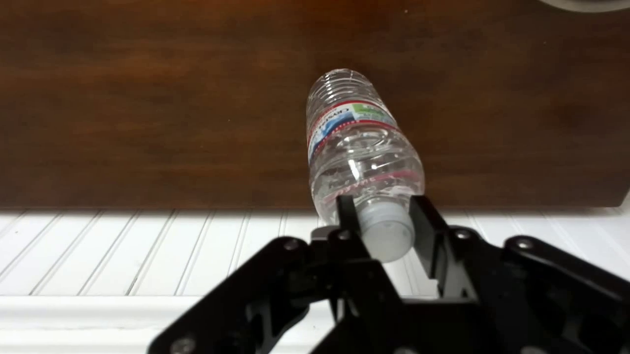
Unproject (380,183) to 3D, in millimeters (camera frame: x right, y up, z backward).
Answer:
(31, -2, -177)

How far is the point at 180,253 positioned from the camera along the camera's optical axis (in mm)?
370

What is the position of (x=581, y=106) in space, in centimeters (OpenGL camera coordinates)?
(24.4, 6.7, -33.5)

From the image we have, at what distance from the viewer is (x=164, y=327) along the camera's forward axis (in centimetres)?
30.4

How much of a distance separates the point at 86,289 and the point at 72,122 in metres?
0.160

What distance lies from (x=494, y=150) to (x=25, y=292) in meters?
0.466

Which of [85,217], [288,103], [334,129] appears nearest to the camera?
[334,129]

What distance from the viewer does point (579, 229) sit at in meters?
0.400

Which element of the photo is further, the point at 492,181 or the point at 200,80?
the point at 492,181

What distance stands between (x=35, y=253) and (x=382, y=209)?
0.388 m

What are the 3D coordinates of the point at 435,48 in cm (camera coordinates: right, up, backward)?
(10.1, 11.1, -30.7)

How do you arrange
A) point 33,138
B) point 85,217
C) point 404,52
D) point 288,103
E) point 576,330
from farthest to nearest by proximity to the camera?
point 85,217
point 33,138
point 288,103
point 404,52
point 576,330

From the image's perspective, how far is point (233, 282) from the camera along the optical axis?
0.331 ft

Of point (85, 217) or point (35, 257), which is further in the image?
point (85, 217)

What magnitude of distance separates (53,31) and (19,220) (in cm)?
23.4

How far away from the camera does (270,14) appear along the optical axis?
293 millimetres

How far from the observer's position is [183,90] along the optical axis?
0.329 m

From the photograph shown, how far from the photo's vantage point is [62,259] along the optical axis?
1.195 ft

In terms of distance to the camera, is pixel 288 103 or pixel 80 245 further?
pixel 80 245

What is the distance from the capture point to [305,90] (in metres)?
0.327

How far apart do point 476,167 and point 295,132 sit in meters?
0.190

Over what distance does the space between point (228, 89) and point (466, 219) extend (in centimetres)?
29.5

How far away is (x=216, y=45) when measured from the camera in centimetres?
30.7
